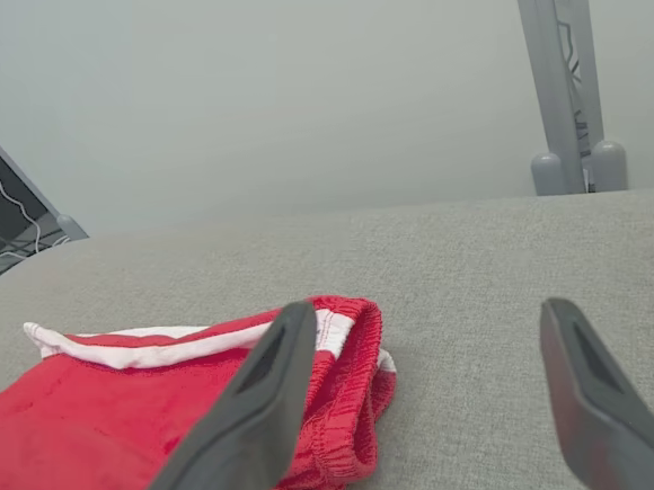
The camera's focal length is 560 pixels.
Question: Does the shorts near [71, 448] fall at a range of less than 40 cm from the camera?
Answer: yep

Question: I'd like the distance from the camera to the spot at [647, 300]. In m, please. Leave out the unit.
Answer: 0.276

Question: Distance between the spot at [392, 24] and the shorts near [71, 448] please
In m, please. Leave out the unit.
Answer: 0.516

